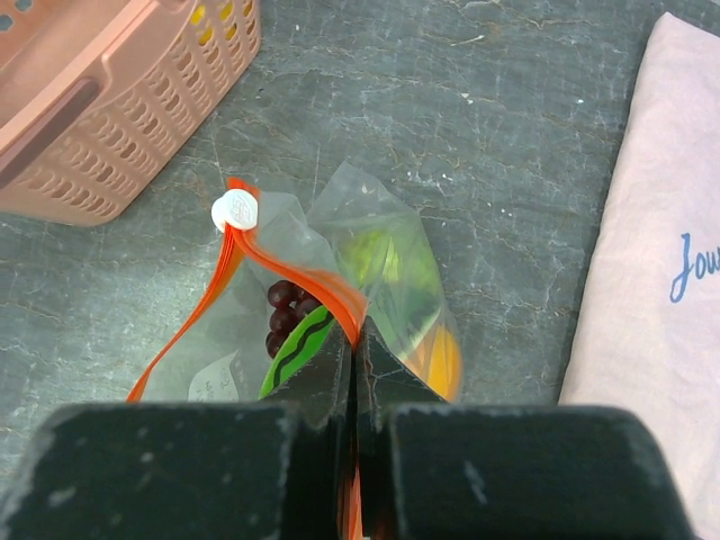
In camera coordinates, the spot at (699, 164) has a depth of 37.7 cm.
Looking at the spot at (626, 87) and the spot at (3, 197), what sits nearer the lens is the spot at (3, 197).
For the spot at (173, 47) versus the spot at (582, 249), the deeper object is the spot at (582, 249).
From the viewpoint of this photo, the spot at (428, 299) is 36.6 cm away.
